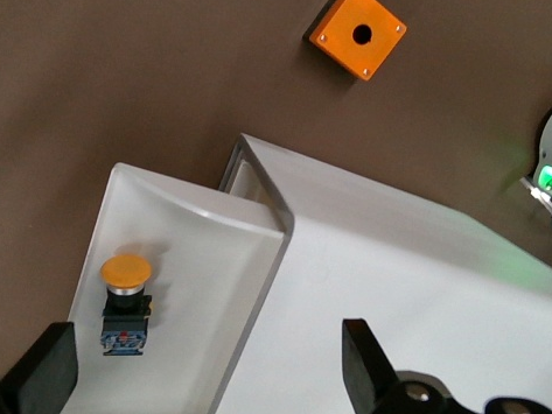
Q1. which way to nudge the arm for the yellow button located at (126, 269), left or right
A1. Left.

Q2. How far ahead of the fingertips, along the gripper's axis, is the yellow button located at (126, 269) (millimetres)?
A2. Around 184 millimeters.

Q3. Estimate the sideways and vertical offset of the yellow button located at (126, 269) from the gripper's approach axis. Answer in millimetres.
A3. Left 76 millimeters, down 44 millimeters.

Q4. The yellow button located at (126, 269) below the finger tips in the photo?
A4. No.

